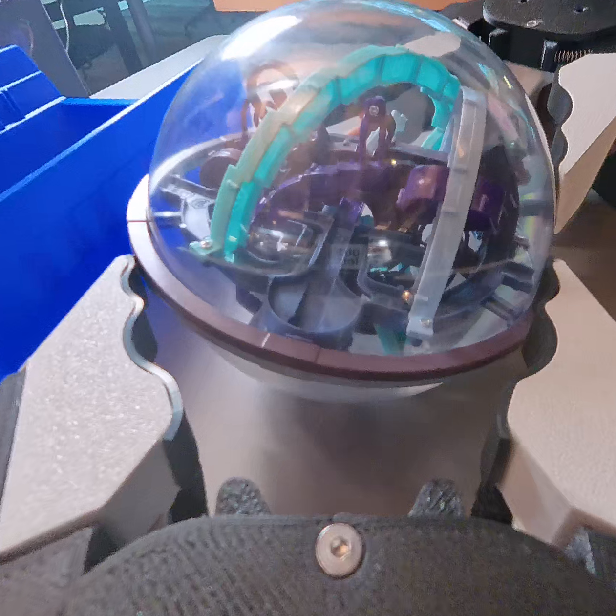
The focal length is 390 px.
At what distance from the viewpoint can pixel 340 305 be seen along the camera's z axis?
3.88 inches

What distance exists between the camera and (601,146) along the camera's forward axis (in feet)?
0.483

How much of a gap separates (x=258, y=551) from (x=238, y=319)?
0.191 ft

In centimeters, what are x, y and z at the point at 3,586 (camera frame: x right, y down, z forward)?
(-3.8, 3.5, 5.6)

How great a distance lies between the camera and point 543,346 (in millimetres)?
90

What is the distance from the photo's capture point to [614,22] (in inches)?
6.50

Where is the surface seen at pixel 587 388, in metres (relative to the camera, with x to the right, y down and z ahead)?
(0.056, 0.016, 0.074)

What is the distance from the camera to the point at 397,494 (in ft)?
0.548

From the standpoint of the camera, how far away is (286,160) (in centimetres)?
10.1

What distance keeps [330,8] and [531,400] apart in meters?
0.115

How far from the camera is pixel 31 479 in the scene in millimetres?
68

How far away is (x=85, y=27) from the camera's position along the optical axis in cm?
189.3

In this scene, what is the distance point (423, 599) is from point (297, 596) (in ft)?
0.048

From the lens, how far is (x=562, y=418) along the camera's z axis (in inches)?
2.73

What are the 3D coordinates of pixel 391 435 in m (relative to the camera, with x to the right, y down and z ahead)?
(0.040, 0.058, 0.184)
